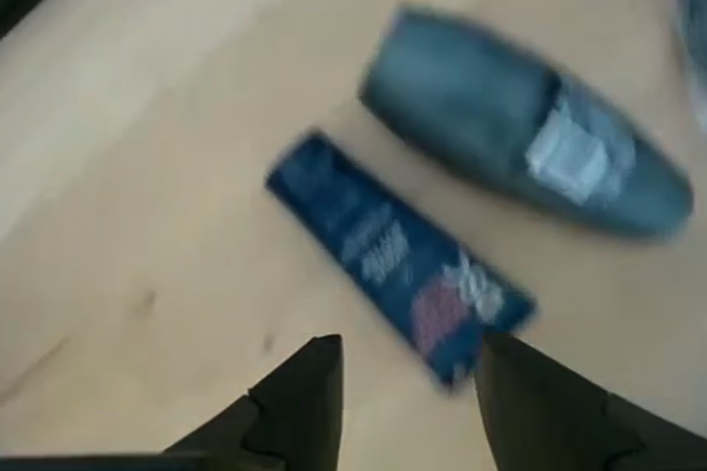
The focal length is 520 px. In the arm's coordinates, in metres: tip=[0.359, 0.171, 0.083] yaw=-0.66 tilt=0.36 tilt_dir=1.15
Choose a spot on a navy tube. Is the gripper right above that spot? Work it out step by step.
Navy tube: pixel (392, 258)
Where the gripper would land: (406, 309)
Offset right in the picture ≈ -0.003 m
Offset up in the picture ≈ 0.018 m
Picture right, in the arm's axes = (cos(yaw), sin(yaw)) = (cos(-0.66), sin(-0.66)) = (0.790, -0.613)
Picture up, in the arm's axes = (-sin(yaw), cos(yaw)) = (0.613, 0.790)
Move = offset right × picture right + offset up × picture up = -0.003 × (0.790, -0.613) + 0.018 × (0.613, 0.790) = (0.009, 0.016) m
Goal = tip + move = (0.359, 0.171) + (0.009, 0.016) = (0.368, 0.187) m
Length of the move = √(0.009² + 0.016²) = 0.018 m
Lined up (within 0.02 m)? 0.018 < 0.02, so yes
